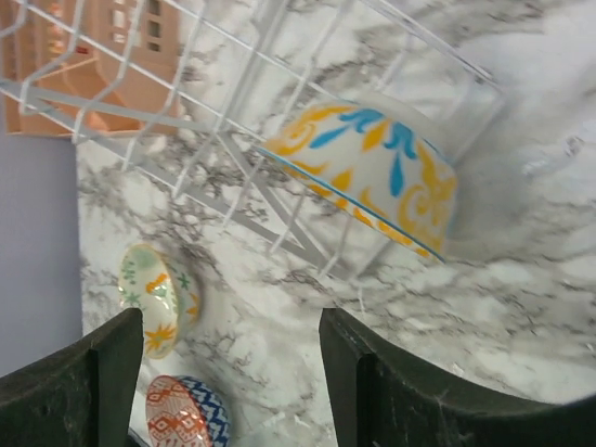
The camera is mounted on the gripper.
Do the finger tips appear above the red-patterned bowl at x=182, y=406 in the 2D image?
yes
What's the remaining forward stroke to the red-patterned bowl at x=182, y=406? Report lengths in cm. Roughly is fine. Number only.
10
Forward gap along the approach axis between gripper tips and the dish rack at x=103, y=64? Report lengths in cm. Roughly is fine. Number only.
32
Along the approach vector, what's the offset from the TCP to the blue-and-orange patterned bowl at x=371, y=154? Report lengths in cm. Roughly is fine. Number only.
7
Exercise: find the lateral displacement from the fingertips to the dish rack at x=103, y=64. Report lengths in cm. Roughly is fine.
left 13
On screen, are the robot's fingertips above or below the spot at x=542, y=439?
above
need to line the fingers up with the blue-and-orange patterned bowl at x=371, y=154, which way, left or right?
right
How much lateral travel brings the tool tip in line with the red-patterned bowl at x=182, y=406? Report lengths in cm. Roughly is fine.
left 7
